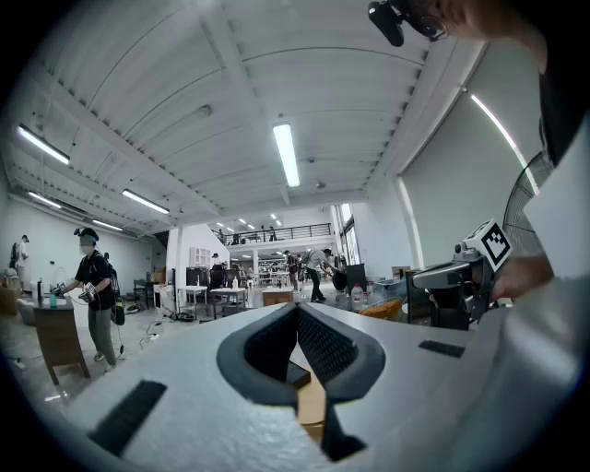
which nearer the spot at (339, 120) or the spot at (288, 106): the spot at (288, 106)
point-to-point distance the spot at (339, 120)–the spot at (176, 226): 4.95 m
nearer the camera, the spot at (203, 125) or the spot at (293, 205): the spot at (203, 125)
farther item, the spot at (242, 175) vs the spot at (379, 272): the spot at (379, 272)
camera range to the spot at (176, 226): 3.61 m
